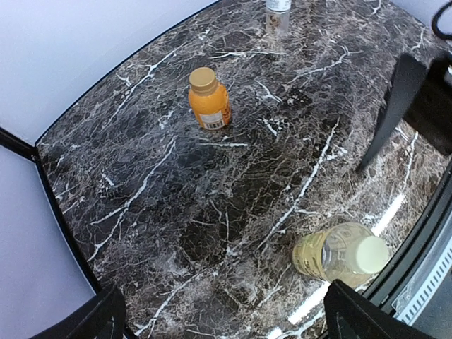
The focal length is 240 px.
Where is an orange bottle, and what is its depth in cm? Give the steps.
Location: (208, 106)
Opposite edges: (189, 101), (228, 95)
Size in the image = √((228 - 189)² + (101 - 95)²) = 39 px
Actual size ≈ 6.4 cm
Distance = focal length · actual size / size in the image = 240 · 6.4 / 39 = 39.4 cm
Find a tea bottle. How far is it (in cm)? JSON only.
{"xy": [328, 254], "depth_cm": 18.2}
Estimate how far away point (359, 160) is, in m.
0.379
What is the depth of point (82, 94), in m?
0.541
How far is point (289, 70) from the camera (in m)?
0.459
